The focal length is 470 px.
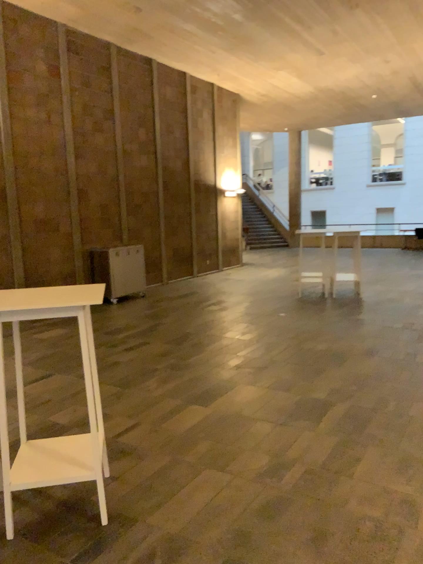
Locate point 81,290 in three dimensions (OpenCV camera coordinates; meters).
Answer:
(-0.67, 0.05, 2.40)

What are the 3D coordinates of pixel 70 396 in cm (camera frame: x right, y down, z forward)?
(-123, 101, 408)

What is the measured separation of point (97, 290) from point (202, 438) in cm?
147

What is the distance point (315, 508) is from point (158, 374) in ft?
7.78

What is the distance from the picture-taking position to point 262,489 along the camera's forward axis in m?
2.66

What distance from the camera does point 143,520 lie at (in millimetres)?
2441

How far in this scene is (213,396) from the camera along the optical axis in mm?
4012

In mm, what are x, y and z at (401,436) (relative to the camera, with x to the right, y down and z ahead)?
(1287, 1064, 3217)

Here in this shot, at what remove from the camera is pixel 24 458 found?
252cm

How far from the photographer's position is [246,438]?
10.7 feet

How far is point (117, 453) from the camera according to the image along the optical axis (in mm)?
3107

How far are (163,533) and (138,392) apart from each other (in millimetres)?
1876

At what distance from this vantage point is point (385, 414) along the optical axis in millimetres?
3559

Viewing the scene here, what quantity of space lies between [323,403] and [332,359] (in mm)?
1118

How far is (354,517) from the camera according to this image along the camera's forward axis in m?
2.40

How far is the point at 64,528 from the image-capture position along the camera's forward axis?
2395mm
